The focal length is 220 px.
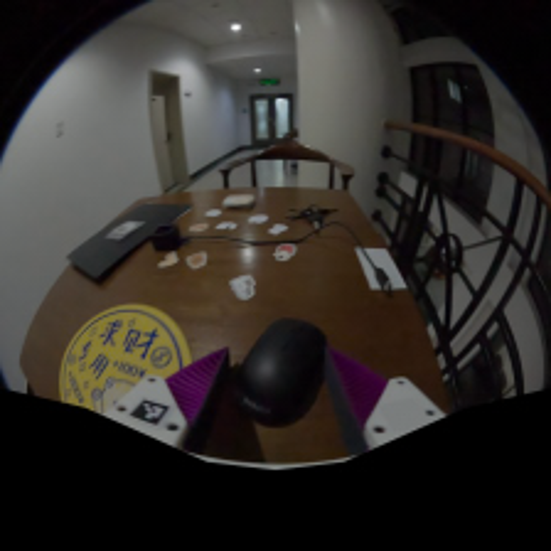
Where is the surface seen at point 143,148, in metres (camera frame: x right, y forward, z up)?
(-1.618, 1.907, 1.543)

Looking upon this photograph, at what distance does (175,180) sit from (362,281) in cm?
385.1

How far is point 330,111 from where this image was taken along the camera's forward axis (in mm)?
1056

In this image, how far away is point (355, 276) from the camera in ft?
0.95

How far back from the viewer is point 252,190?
579 millimetres

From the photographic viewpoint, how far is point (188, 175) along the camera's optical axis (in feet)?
10.46

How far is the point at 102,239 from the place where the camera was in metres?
0.39

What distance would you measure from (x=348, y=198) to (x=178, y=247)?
443 millimetres

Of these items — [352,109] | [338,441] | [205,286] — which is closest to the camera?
[338,441]

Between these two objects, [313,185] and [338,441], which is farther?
[313,185]

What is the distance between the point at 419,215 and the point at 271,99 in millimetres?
6329

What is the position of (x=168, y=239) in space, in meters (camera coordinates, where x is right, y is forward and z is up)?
(-0.189, 0.342, 0.061)

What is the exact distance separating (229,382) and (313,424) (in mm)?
86

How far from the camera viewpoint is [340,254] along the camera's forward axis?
13.04 inches

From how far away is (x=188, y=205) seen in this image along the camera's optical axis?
1.668ft

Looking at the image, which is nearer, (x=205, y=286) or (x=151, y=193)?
(x=205, y=286)

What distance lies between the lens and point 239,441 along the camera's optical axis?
135 mm

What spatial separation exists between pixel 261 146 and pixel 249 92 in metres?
1.94

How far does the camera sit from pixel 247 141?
5.73 meters

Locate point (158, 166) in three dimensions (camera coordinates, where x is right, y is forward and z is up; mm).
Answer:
(-1798, 2626, 1667)

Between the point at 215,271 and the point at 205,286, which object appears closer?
the point at 205,286

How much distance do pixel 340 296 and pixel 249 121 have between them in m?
6.91

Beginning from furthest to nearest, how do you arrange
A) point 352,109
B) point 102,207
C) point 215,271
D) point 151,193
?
point 151,193 → point 102,207 → point 352,109 → point 215,271
